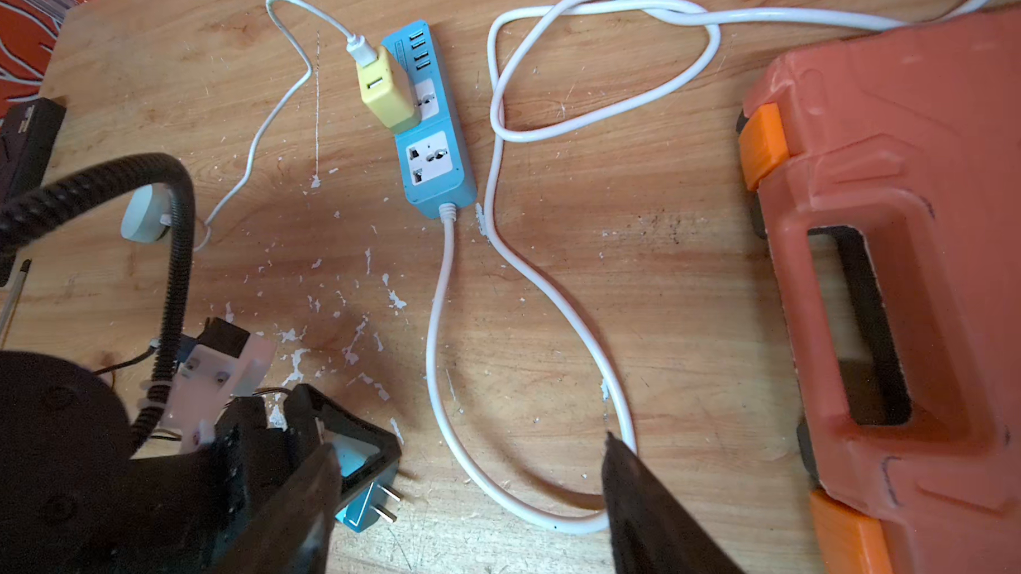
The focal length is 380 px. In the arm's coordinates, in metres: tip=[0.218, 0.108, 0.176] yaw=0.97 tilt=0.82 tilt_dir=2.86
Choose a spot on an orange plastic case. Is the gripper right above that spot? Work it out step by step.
Orange plastic case: pixel (900, 107)
Where the gripper would land: (555, 411)
Gap right in the image ~ 0.176 m
Gap up in the image ~ 0.135 m
Image right, in the arm's axes = (cos(yaw), sin(yaw)) = (cos(0.97), sin(0.97)) = (0.565, 0.825)
Image up, in the arm's axes = (-sin(yaw), cos(yaw)) = (-0.825, 0.565)
Move = gap right * image right + gap up * image up = 0.176 * (0.565, 0.825) + 0.135 * (-0.825, 0.565) = (-0.012, 0.221) m
Goal = tip + move = (0.218, 0.108) + (-0.012, 0.221) = (0.206, 0.329) m
Distance to move = sqrt((-0.012)**2 + 0.221**2) = 0.221 m
Lined up (within 0.02 m)? 0.221 >= 0.02, so no
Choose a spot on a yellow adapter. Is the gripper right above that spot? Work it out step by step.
Yellow adapter: pixel (382, 77)
Where the gripper would land: (555, 411)
Gap right in the image ~ -0.098 m
Gap up in the image ~ 0.205 m
Image right, in the arm's axes = (cos(yaw), sin(yaw)) = (cos(0.97), sin(0.97)) = (0.565, 0.825)
Image up, in the arm's axes = (-sin(yaw), cos(yaw)) = (-0.825, 0.565)
Move = gap right * image right + gap up * image up = -0.098 * (0.565, 0.825) + 0.205 * (-0.825, 0.565) = (-0.224, 0.035) m
Goal = tip + move = (0.218, 0.108) + (-0.224, 0.035) = (-0.006, 0.143) m
Distance to move = sqrt((-0.224)**2 + 0.035**2) = 0.227 m
Lined up (within 0.02 m)? 0.227 >= 0.02, so no
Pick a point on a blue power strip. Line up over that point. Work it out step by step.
Blue power strip: pixel (434, 163)
Where the gripper would land: (555, 411)
Gap right in the image ~ -0.078 m
Gap up in the image ~ 0.165 m
Image right, in the arm's axes = (cos(yaw), sin(yaw)) = (cos(0.97), sin(0.97)) = (0.565, 0.825)
Image up, in the arm's axes = (-sin(yaw), cos(yaw)) = (-0.825, 0.565)
Move = gap right * image right + gap up * image up = -0.078 * (0.565, 0.825) + 0.165 * (-0.825, 0.565) = (-0.180, 0.029) m
Goal = tip + move = (0.218, 0.108) + (-0.180, 0.029) = (0.038, 0.137) m
Distance to move = sqrt((-0.180)**2 + 0.029**2) = 0.182 m
Lined up already (within 0.02 m)? 0.182 >= 0.02, so no
